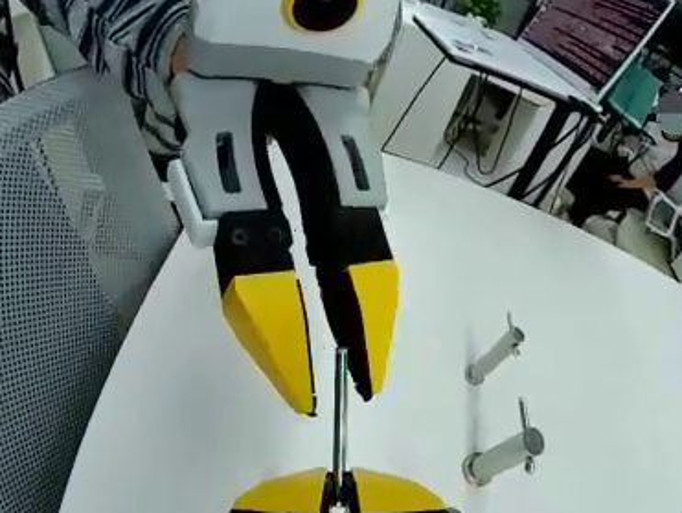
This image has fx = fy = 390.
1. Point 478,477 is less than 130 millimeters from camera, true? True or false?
false
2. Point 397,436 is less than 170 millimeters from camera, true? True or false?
false
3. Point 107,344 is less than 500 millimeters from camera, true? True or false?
true
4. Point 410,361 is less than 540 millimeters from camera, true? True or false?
true
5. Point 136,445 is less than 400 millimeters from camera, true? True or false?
true
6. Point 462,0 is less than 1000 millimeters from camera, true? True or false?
false
